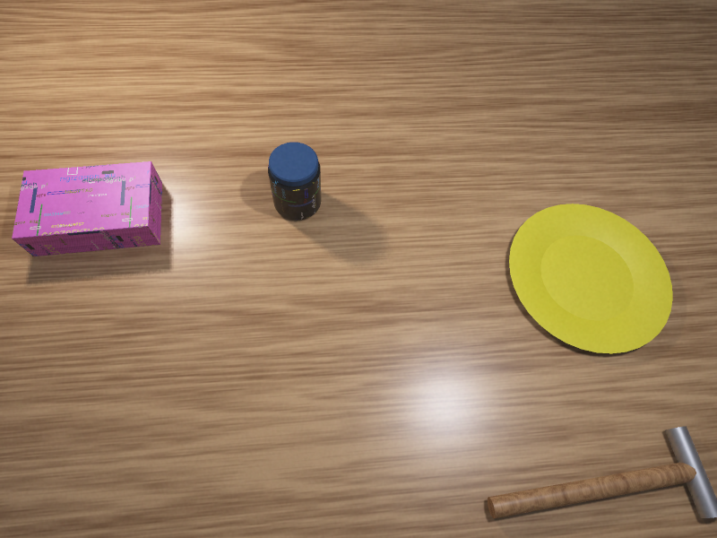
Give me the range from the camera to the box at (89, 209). 71.5 centimetres.
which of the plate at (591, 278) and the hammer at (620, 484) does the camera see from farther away The plate.
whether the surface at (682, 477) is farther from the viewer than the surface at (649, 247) No.
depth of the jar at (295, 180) 69.7 centimetres.
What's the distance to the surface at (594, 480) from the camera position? 63.0 centimetres.
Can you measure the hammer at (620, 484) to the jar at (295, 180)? 59.1 centimetres.
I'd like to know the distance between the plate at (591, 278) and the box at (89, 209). 77.3 centimetres.
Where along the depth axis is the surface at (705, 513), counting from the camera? 62.1 centimetres.
